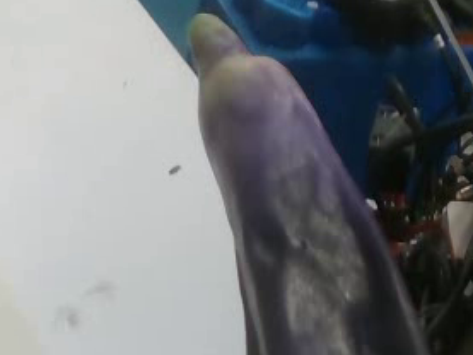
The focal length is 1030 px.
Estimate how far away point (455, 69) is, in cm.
104.8
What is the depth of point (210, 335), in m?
0.402
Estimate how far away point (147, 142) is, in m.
0.480
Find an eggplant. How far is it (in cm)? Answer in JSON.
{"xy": [338, 340], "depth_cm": 17.8}
